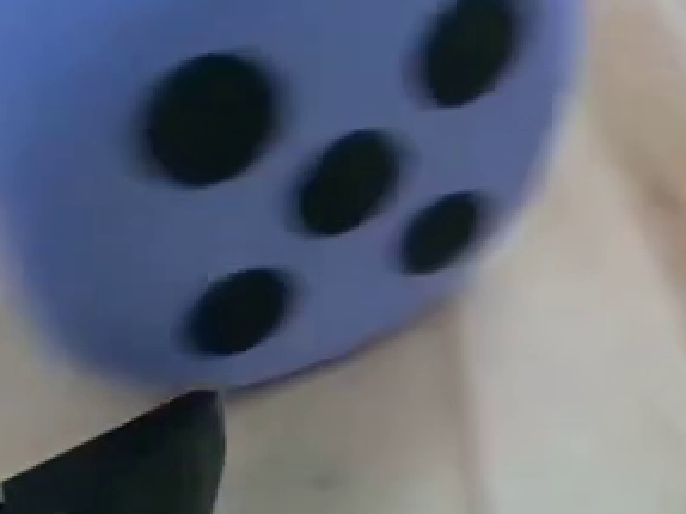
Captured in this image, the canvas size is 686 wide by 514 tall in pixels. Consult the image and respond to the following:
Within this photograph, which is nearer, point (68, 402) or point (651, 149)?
point (68, 402)

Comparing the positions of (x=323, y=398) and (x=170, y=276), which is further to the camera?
(x=323, y=398)

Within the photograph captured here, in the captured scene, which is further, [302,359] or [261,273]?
[302,359]

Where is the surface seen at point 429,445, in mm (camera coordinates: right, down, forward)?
(14, 30, 121)

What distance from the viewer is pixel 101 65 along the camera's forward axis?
0.072 m

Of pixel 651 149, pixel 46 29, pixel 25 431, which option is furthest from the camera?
pixel 651 149

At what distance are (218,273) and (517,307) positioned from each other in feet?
0.213

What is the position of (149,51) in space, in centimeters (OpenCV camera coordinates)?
(-1.7, -1.8, 7.2)

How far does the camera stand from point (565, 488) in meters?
0.116

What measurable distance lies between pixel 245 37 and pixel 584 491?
8.4 cm

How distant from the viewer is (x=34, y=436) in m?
0.122

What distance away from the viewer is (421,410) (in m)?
0.126

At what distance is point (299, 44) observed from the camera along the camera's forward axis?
79 millimetres

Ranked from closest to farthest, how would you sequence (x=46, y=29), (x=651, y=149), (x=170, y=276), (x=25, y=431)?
(x=46, y=29) → (x=170, y=276) → (x=25, y=431) → (x=651, y=149)

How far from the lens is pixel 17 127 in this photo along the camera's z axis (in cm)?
7.4

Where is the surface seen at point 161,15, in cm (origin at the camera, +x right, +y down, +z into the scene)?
(-1.5, -2.1, 7.1)

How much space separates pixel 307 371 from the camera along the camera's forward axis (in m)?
0.131

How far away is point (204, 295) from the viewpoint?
0.100m

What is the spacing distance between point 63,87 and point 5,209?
0.052ft

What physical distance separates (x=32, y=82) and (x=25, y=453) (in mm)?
68

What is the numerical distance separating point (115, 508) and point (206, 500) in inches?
0.91

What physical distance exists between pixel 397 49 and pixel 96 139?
32mm

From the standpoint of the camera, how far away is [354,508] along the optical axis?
0.374ft
